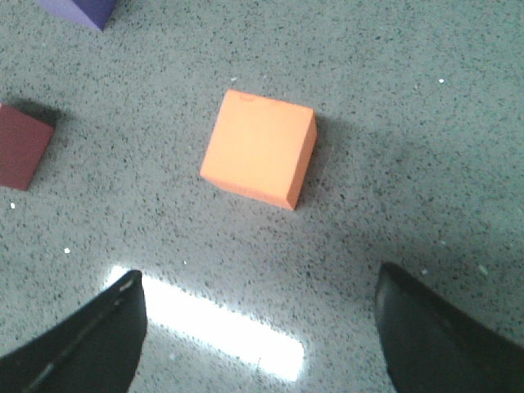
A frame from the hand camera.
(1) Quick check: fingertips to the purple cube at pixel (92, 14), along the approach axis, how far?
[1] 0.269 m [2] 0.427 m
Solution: 1
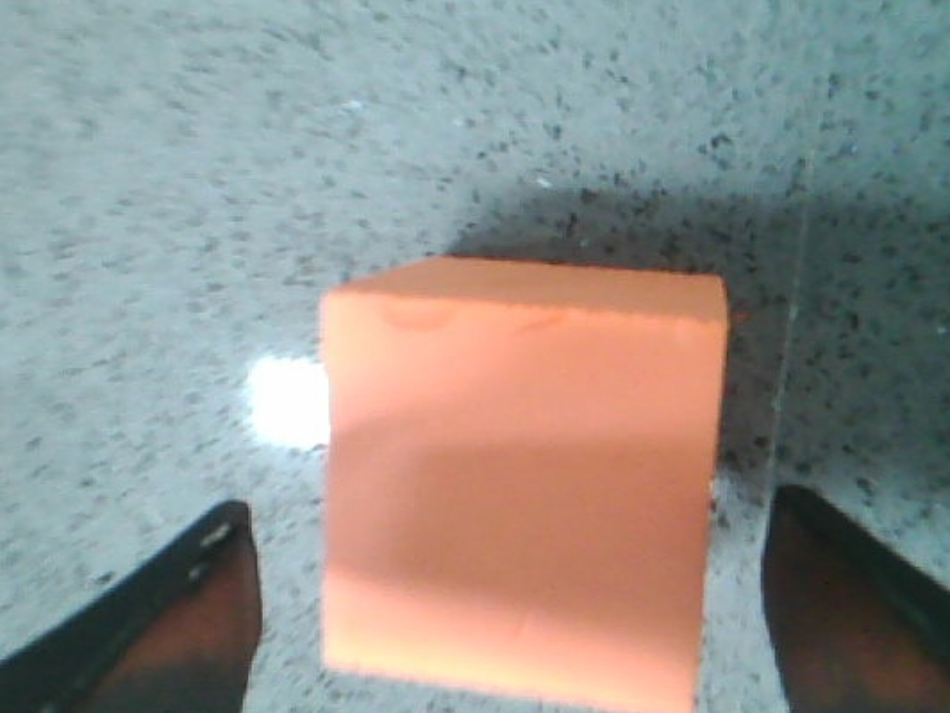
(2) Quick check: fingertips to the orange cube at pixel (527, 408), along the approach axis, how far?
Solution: 0.016 m
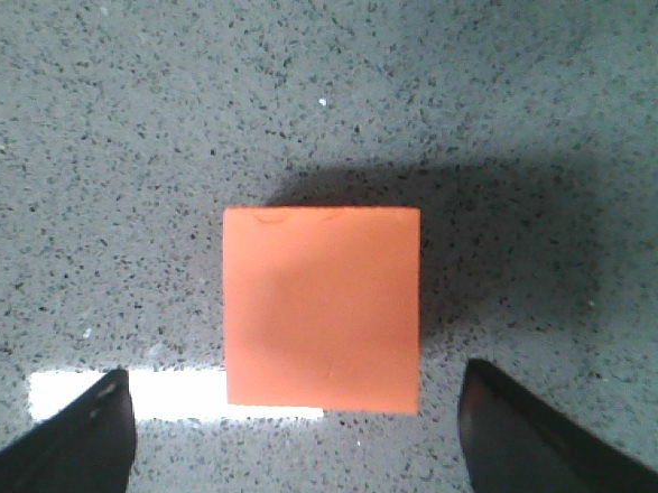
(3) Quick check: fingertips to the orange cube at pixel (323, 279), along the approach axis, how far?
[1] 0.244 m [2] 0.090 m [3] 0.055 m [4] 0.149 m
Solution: 3
